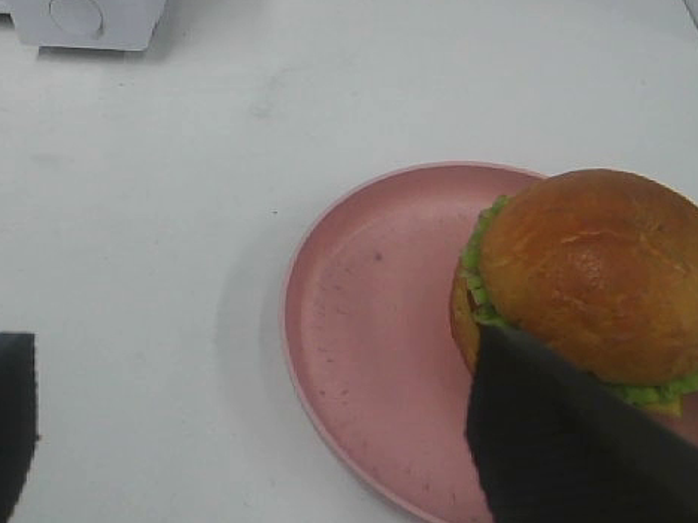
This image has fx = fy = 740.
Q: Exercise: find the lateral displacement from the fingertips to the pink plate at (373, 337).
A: Best guess: 6.8 cm to the right.
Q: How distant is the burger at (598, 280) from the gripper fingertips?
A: Close to 23.3 cm.
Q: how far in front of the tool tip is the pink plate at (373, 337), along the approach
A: Roughly 23.6 cm.
